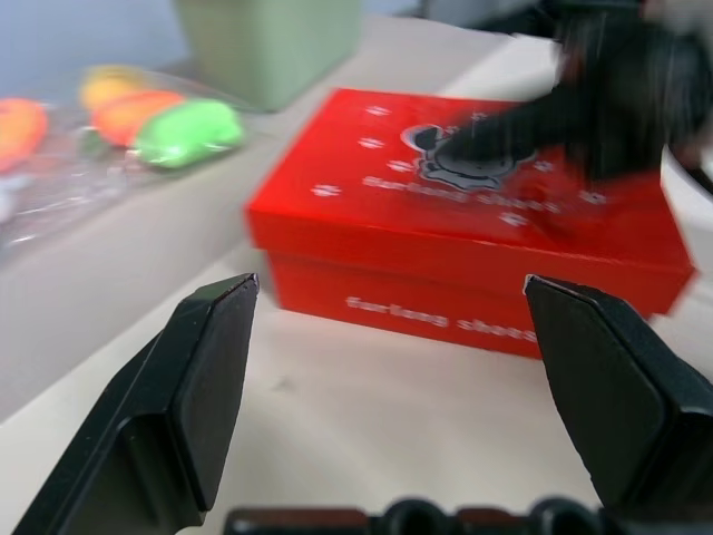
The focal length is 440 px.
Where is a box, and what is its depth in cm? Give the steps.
Position in the image: (380, 236)
Opposite edges: (266, 182), (690, 263)
Span in the image = √((690 − 266)² + (263 − 182)²) = 432 px
Actual span ≈ 18.6 cm
Depth = focal length × actual span / span in the image = 440 × 18.6 / 432 = 18.9 cm
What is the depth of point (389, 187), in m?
0.211
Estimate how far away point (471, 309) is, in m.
0.209
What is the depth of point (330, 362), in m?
0.230
